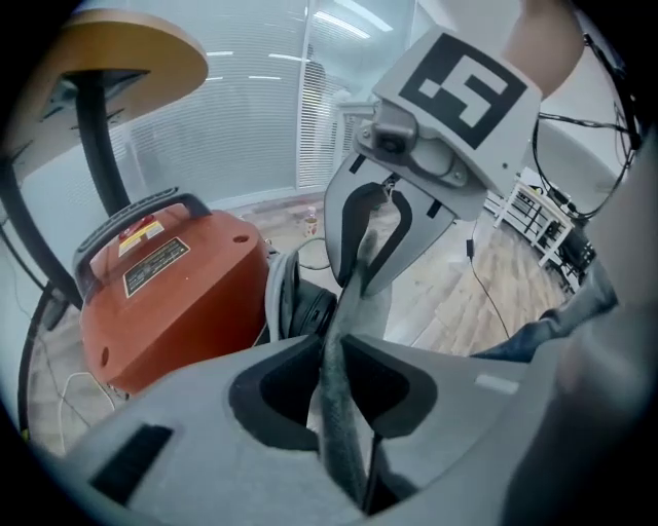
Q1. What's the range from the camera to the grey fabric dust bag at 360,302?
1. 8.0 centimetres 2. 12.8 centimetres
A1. 2

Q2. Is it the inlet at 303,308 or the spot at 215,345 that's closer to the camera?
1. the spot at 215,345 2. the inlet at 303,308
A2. 1

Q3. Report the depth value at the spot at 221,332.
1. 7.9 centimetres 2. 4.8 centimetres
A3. 1

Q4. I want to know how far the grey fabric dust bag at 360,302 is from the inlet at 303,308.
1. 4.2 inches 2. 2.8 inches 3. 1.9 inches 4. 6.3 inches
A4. 3

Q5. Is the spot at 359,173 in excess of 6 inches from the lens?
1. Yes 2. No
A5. 2

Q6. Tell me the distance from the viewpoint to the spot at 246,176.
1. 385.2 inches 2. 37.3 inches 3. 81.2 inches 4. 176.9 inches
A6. 2

